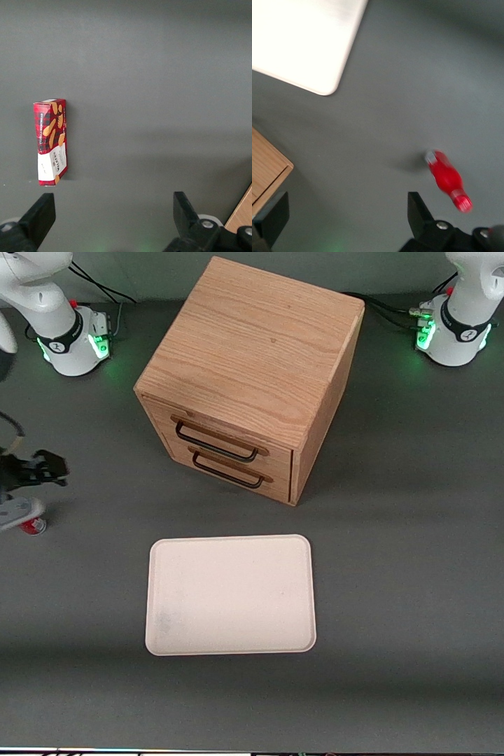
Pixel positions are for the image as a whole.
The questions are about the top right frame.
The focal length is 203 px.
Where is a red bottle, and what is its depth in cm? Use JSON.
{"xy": [446, 179], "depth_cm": 40.5}
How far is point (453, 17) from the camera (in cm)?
43.5
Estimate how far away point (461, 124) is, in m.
0.500
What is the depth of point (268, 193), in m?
0.431
